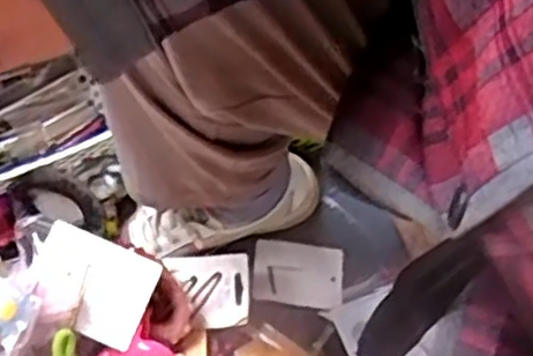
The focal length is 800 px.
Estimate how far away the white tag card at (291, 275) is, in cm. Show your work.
Endpoints: (251, 275), (343, 275)
True size ≈ 9.0 cm
Size in the image = 343 − 251 = 92 px
Depth = focal length × true size / size in the image = 800 × 9.0 / 92 = 78.3 cm
